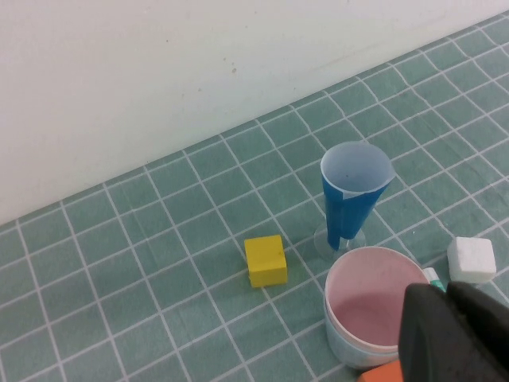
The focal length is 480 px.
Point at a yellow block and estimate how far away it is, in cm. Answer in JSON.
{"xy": [264, 251], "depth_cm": 46.0}
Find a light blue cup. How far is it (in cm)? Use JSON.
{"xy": [358, 171], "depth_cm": 42.5}
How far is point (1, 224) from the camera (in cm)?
53.5
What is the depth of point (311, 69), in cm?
60.3
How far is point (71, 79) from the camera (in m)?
0.449
